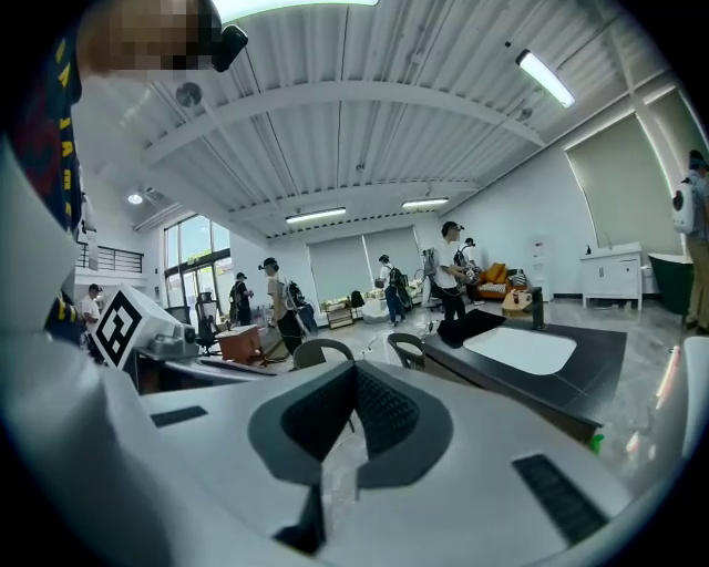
The camera sees the surface at (312, 182) at a depth of 8.5 ft.
The distance between the camera and the surface at (227, 288) comes out to 15.9 ft.
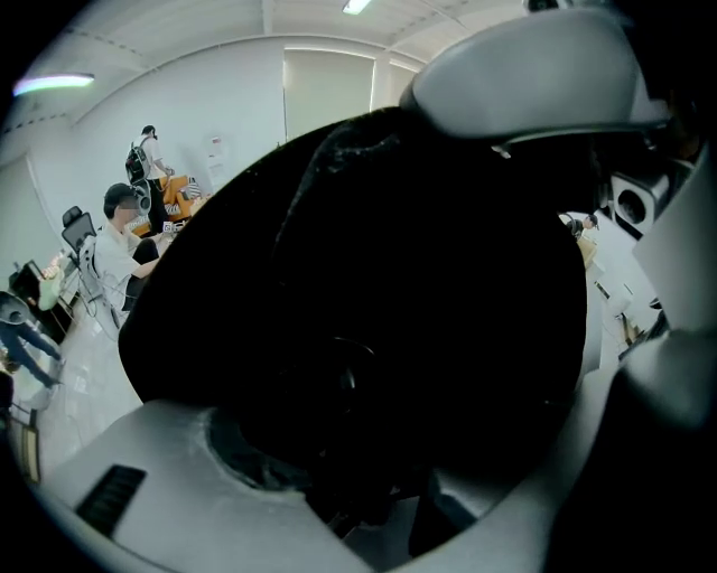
The camera sees the surface at (239, 155) at a depth of 6.8 ft.
The distance between the camera and the surface at (240, 161) comes out to 7.0 ft.
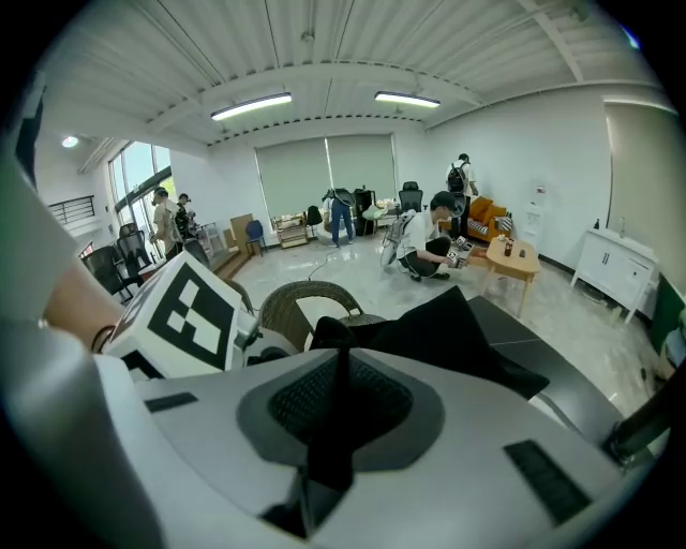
The camera sees the surface at (326, 171) at a depth of 12.2 ft.
The distance between the camera and the surface at (237, 218) comes out to 11.7 ft.
